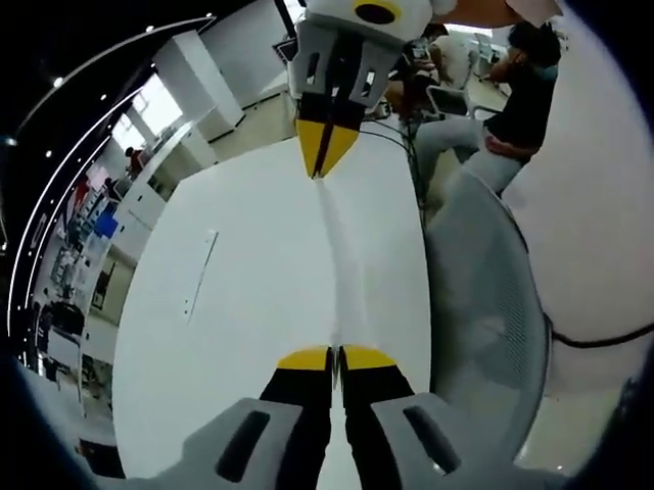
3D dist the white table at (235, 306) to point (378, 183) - 45.4 centimeters.
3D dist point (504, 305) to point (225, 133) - 463.2 centimeters.
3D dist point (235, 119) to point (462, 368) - 466.1 centimeters.
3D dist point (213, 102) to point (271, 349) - 426.3 centimeters.
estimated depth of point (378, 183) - 51.7 centimeters.
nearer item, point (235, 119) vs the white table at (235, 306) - The white table at (235, 306).
